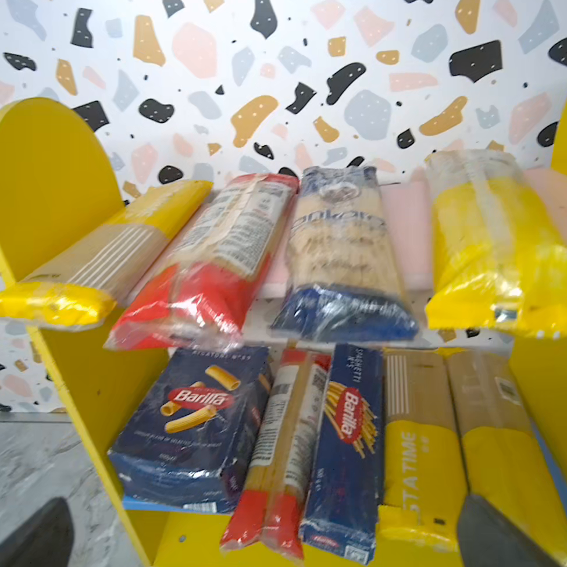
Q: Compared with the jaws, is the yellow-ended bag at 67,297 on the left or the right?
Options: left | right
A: left
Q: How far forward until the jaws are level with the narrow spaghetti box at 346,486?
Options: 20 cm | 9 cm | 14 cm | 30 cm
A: 20 cm
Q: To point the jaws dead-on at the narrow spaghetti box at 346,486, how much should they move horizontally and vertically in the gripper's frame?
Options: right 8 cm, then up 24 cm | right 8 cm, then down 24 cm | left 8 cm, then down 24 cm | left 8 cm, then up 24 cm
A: right 8 cm, then down 24 cm
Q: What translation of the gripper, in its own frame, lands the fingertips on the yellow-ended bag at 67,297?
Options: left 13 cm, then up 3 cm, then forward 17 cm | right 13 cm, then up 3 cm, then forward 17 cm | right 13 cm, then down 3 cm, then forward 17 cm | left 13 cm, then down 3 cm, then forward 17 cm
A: left 13 cm, then down 3 cm, then forward 17 cm
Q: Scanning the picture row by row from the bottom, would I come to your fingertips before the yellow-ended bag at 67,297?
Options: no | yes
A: yes
